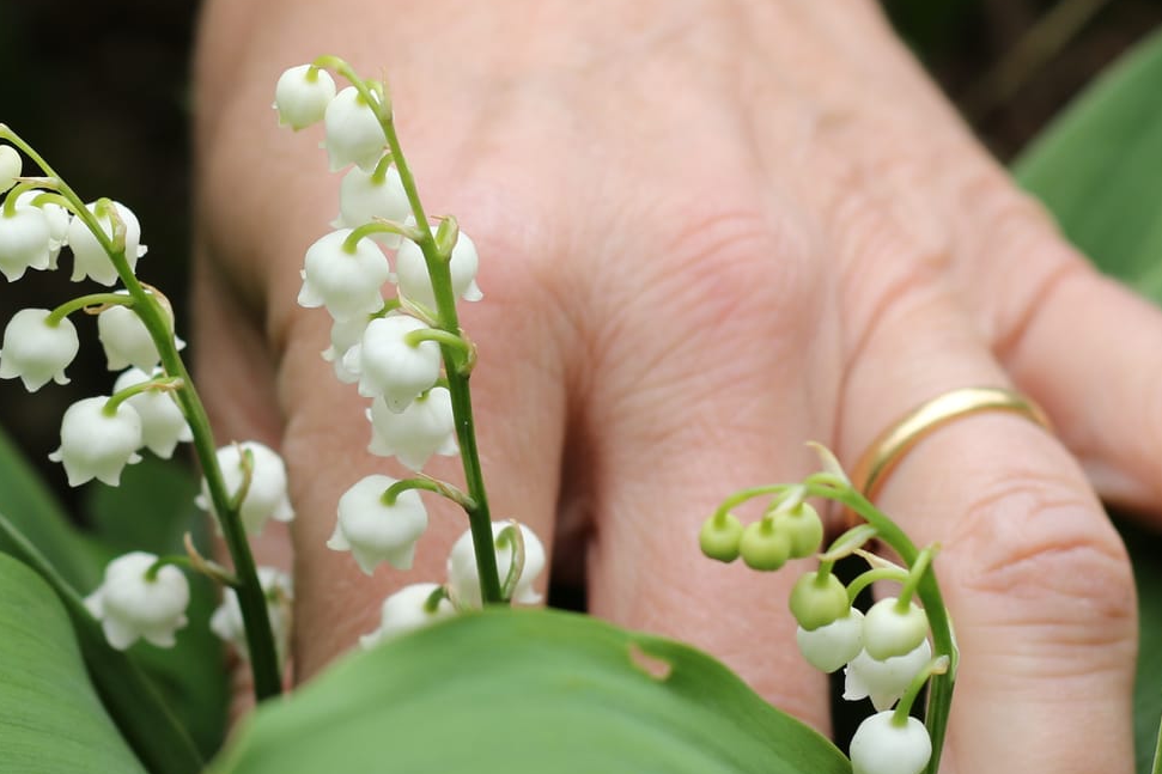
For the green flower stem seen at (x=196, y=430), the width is 0.2 cm.
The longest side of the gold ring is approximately 2.1 cm.
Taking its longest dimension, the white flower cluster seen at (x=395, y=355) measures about 4.8 cm.
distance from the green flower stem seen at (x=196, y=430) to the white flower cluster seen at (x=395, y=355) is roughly 3.0 cm
